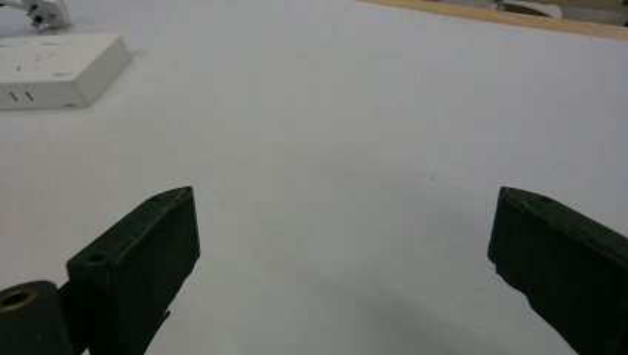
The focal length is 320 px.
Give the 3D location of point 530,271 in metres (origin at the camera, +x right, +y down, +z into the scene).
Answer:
(0.053, 0.023, 0.079)

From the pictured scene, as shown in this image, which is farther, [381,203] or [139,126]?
[139,126]

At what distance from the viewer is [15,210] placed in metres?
0.182

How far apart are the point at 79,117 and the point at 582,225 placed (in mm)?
302

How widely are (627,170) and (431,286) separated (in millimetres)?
136

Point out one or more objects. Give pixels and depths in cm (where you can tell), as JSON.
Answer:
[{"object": "strip", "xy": [52, 67], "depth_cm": 25.4}, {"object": "plug", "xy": [45, 12]}]

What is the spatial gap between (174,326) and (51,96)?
226 millimetres

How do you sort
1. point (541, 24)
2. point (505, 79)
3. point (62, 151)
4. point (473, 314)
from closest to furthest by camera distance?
point (473, 314)
point (62, 151)
point (505, 79)
point (541, 24)

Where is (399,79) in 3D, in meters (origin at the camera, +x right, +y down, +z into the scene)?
(0.068, -0.078, 0.256)

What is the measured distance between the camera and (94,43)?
0.281 metres

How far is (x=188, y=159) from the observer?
0.204 meters

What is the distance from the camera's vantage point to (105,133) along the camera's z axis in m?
0.228

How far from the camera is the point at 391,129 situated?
21.2cm

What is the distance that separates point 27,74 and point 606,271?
34.7 centimetres

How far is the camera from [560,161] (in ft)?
0.599

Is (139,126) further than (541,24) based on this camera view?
No

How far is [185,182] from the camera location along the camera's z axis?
7.47 inches

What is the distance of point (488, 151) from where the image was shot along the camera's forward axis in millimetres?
192
